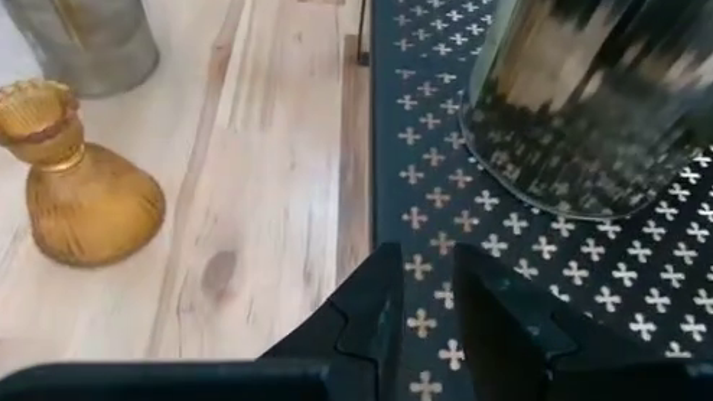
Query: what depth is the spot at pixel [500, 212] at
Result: Around 14.4 centimetres.
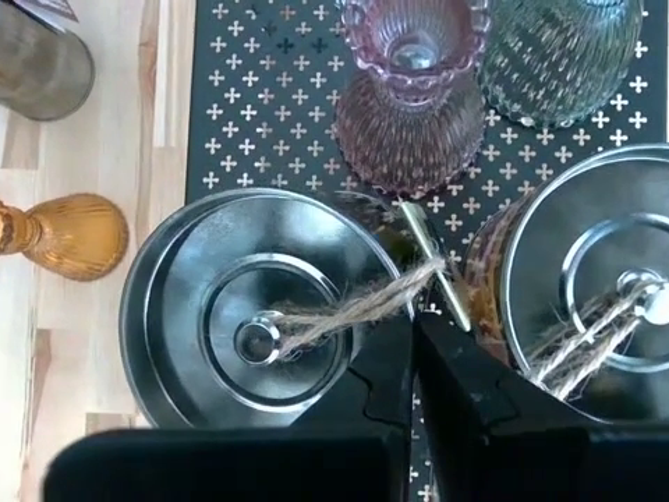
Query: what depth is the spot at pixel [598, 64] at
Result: Around 16.8 centimetres.
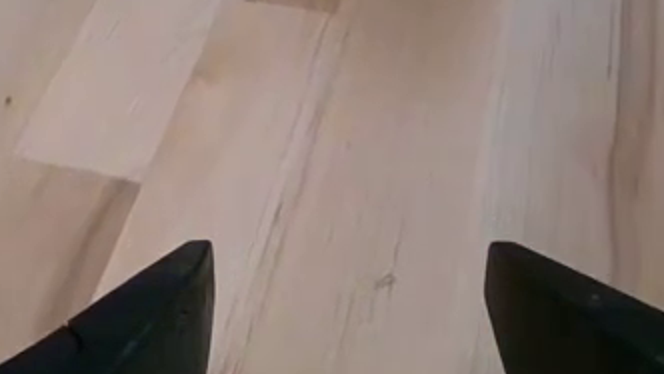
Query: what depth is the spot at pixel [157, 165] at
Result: Around 18.5 centimetres.
